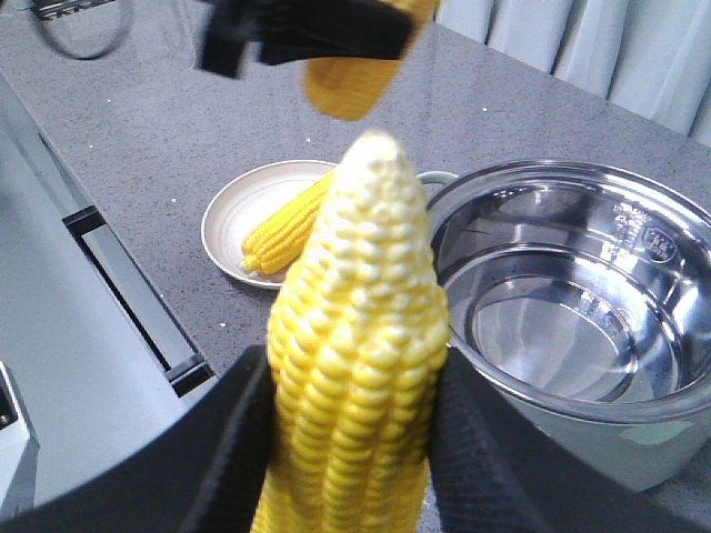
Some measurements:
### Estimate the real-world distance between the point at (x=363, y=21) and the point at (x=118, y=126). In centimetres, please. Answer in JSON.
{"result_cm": 61.5}

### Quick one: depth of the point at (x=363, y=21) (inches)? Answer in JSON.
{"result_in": 10.7}

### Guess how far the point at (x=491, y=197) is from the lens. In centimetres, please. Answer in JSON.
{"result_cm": 47.0}

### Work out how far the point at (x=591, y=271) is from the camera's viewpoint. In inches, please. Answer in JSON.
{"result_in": 18.7}

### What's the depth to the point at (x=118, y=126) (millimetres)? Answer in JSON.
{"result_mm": 783}

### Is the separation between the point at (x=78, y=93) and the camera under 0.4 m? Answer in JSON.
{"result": false}

